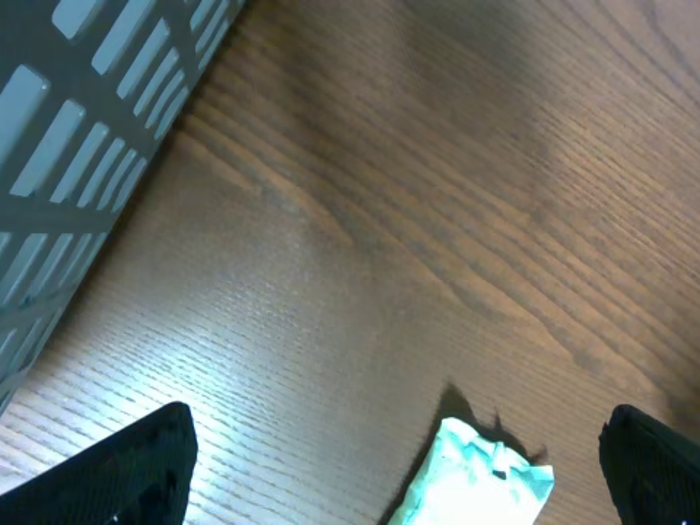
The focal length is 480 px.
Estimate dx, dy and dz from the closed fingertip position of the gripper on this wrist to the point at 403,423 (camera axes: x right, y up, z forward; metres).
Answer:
(0.024, -0.063, 0.187)

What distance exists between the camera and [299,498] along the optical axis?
0.274m

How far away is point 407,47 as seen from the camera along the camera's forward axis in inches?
11.14

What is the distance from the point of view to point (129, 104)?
0.156m

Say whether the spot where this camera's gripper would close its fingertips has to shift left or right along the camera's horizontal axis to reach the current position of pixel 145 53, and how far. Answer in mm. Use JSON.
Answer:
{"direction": "left", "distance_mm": 69}

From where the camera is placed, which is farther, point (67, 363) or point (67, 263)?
point (67, 363)

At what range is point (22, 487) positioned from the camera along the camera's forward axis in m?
0.068

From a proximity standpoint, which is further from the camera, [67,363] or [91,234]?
[67,363]

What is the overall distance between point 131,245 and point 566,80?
11.06 inches

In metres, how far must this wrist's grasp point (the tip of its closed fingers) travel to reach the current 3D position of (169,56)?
0.147

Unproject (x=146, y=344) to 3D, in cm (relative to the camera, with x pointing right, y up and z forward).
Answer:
(-10.8, -4.4, 26.4)

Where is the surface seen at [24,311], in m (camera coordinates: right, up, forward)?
(-0.109, -0.016, 0.169)

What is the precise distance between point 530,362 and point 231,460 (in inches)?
7.38

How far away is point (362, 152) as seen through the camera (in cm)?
27.9

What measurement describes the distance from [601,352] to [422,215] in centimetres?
15.2

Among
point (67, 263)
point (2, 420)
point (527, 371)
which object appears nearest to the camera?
point (67, 263)

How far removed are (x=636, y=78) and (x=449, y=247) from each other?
17.8 cm

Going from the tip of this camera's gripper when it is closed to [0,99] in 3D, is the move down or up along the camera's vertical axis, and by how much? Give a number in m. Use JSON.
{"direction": "up", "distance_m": 0.065}

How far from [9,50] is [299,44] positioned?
0.204 m

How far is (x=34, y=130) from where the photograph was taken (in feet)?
0.371

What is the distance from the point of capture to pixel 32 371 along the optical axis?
0.844 feet

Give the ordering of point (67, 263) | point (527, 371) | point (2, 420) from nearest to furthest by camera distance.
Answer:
point (67, 263)
point (2, 420)
point (527, 371)

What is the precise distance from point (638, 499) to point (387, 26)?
0.274 m

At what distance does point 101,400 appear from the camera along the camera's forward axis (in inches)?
10.29

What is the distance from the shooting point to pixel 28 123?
110 millimetres

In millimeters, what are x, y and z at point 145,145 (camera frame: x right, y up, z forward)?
(-83, 48, 202)

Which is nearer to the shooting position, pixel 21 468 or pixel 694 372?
pixel 21 468
